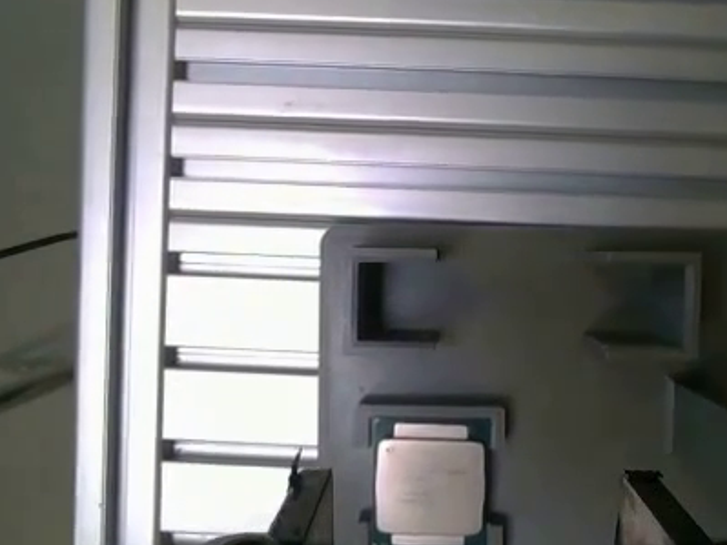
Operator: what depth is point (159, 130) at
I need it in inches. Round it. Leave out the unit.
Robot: 12
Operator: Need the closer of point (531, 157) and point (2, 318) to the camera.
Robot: point (531, 157)
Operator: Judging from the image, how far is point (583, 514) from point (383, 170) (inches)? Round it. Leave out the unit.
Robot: 6
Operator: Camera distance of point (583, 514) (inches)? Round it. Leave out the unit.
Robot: 11
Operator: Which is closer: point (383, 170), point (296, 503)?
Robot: point (296, 503)
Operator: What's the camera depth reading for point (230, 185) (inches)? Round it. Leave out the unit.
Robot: 12
